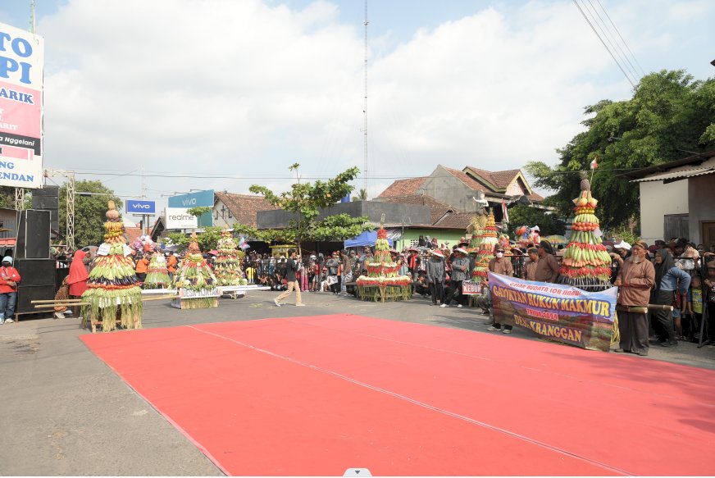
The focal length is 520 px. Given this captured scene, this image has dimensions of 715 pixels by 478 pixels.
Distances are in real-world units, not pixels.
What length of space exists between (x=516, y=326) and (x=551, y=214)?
26.9 metres

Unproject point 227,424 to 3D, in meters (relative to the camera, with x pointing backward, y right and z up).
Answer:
(-5.32, -1.34, -1.90)

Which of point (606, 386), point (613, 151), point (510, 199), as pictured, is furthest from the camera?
point (510, 199)

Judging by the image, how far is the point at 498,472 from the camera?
4.09m

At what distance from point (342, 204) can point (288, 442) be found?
2585 centimetres

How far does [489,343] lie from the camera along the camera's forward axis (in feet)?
32.7

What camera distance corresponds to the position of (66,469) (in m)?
4.28

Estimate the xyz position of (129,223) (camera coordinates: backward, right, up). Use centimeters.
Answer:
(-6244, -2751, 188)

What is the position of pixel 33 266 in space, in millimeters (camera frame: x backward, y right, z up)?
(-14305, -8951, -770)

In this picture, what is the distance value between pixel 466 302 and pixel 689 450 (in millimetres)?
12404

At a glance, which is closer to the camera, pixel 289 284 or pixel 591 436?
pixel 591 436

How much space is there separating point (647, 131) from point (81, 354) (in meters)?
23.4

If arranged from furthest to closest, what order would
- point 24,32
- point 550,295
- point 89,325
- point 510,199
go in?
point 510,199 > point 24,32 > point 89,325 > point 550,295

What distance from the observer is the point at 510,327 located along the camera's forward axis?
38.1ft

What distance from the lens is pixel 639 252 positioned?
9.25 m

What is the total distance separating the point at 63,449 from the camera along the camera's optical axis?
473cm

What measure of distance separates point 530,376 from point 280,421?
12.2ft

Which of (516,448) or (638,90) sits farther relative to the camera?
(638,90)

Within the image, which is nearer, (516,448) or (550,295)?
(516,448)

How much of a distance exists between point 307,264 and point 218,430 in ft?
66.3

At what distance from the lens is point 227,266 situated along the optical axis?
19828 mm

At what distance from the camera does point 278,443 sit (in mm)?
4773

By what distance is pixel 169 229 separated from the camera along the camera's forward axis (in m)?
50.5
